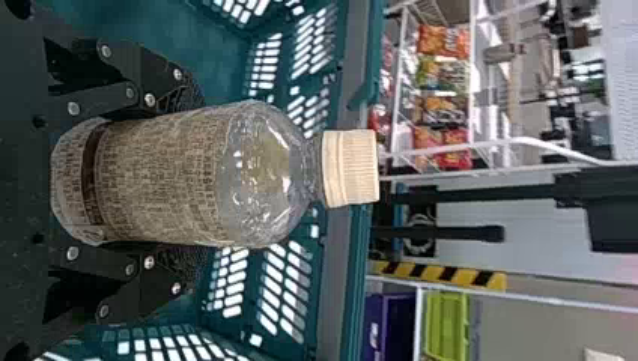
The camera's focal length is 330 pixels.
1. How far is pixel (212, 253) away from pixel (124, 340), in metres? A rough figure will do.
0.13m
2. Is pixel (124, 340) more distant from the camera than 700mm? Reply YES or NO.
NO
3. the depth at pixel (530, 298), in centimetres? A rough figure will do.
141cm
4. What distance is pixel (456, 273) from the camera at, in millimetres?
1890mm
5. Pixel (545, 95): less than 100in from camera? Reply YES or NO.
NO
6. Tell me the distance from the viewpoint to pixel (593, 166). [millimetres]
1080mm
